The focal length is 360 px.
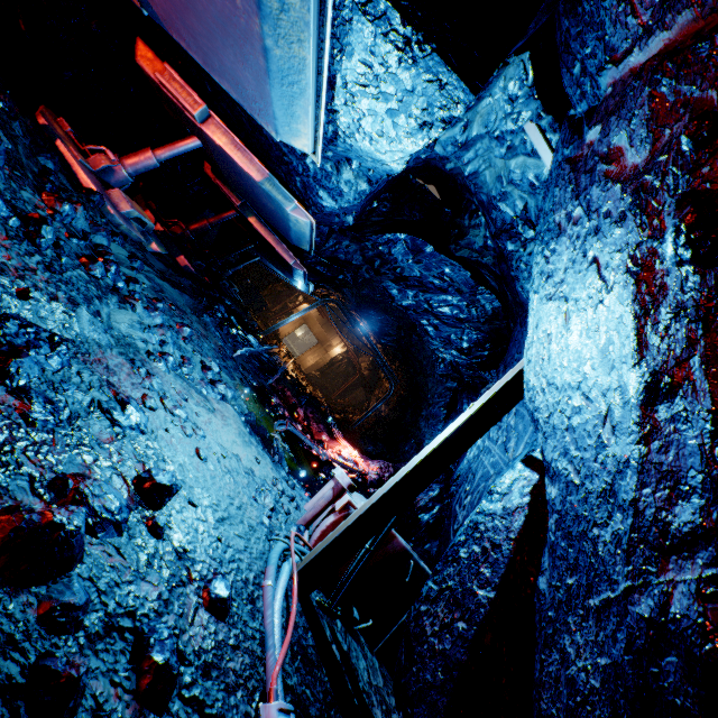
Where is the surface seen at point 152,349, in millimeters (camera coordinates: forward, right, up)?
(3373, -1945, 90)

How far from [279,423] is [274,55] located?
18.5 ft

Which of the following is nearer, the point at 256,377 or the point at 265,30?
the point at 265,30

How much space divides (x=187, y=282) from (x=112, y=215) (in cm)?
262

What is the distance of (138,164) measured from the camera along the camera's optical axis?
207 inches

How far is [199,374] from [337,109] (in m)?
3.16

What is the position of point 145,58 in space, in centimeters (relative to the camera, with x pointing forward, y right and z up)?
(459, -273, 384)

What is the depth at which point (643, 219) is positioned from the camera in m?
1.32

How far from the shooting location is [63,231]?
2.96 meters

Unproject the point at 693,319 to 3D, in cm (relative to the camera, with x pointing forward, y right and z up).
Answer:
(111, 103, 12)

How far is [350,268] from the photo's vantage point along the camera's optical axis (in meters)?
7.59

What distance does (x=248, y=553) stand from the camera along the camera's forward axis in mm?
2363

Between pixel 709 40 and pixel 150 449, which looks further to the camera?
pixel 150 449

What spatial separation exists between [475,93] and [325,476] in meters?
6.89

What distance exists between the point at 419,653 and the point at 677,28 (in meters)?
3.83

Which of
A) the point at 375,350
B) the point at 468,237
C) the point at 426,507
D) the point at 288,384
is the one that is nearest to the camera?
the point at 468,237

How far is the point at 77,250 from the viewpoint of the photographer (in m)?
3.04

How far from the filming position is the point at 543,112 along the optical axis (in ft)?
8.79

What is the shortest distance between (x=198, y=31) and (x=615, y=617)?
4.20 m

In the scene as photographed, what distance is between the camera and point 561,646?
1705 millimetres

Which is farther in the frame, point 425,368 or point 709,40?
point 425,368

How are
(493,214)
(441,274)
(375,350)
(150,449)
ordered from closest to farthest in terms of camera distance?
(150,449) → (493,214) → (441,274) → (375,350)

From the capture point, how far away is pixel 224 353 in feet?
19.9
